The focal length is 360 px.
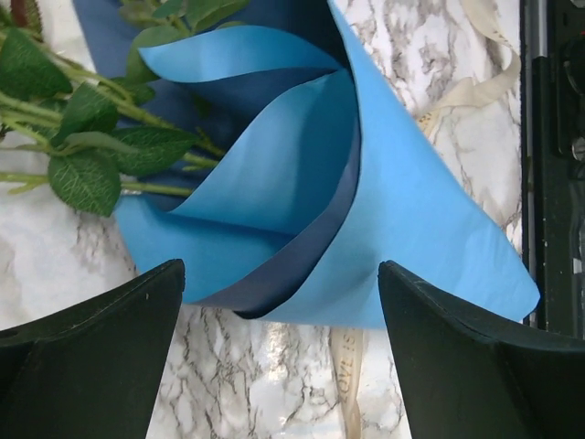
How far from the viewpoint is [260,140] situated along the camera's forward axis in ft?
0.571

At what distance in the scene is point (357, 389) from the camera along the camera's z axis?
0.276 metres

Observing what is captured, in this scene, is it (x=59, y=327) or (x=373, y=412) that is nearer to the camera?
(x=59, y=327)

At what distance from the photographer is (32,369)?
2.53 inches

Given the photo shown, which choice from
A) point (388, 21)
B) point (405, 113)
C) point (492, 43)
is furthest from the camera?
point (492, 43)

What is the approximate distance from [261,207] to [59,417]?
0.426 ft

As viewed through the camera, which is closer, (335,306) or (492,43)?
(335,306)

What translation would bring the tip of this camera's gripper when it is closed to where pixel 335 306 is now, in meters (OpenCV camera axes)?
(0.026, 0.022, 0.026)

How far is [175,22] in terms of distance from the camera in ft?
0.658

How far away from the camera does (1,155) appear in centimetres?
20.1

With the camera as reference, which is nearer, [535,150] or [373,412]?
[373,412]

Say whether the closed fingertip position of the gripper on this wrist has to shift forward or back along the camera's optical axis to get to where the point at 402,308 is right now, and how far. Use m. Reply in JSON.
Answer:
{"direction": "back", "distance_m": 0.031}

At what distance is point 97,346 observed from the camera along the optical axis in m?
0.085

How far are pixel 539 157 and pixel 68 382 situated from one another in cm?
44.8

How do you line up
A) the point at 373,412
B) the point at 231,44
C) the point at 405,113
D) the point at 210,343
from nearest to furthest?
1. the point at 405,113
2. the point at 231,44
3. the point at 210,343
4. the point at 373,412

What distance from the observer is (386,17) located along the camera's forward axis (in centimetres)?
31.1

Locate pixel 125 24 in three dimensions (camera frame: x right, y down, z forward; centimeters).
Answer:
(-11.0, -13.0, 23.0)

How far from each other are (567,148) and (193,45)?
40.1cm

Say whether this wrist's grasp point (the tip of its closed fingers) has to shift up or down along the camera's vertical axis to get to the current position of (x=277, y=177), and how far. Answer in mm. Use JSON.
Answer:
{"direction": "up", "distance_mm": 42}

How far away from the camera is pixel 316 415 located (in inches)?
10.31

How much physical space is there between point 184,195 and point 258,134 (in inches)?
2.80

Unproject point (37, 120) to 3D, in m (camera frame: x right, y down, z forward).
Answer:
(-0.124, -0.050, 0.171)

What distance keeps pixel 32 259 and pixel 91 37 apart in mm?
141

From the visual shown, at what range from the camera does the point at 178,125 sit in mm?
228

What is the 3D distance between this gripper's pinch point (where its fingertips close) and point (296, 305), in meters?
0.025

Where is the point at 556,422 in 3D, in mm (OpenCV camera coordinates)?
(40, 31, 55)

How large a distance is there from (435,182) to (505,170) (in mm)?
235
